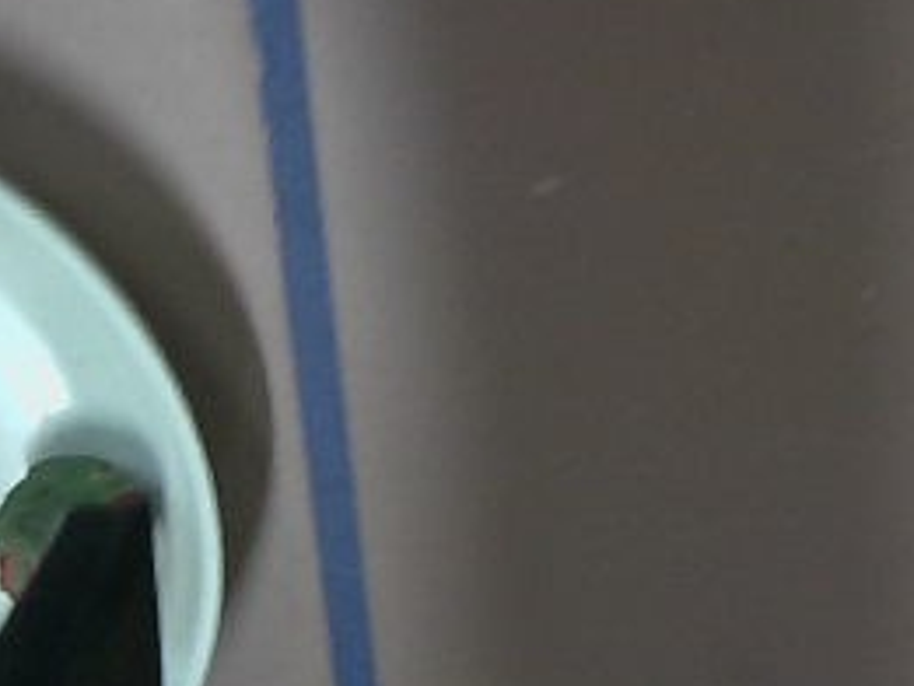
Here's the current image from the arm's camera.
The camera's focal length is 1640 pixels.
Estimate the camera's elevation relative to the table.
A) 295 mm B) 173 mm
A
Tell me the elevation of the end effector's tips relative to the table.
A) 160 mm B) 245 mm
A
